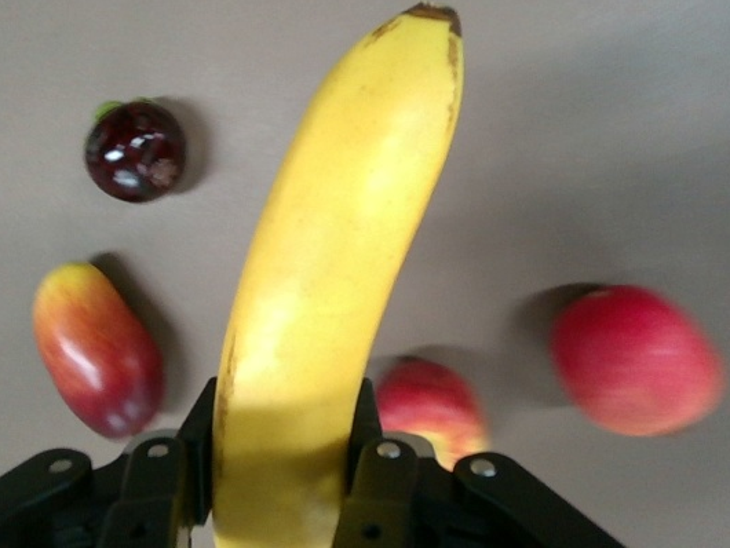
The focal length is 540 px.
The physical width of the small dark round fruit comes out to 2.2 inches.
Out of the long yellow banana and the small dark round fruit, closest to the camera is the long yellow banana.
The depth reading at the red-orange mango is 12.8 inches.
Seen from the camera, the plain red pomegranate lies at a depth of 10.3 inches.
